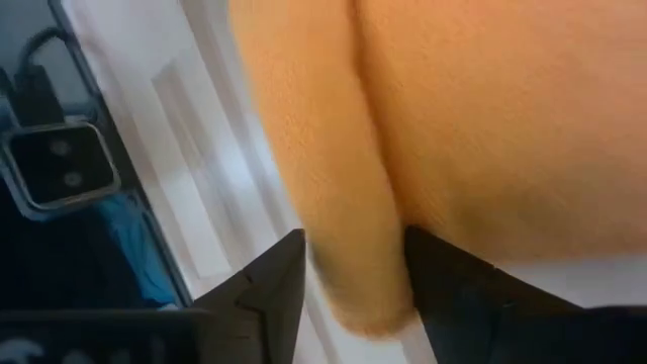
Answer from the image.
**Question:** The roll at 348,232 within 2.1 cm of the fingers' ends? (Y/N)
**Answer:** Y

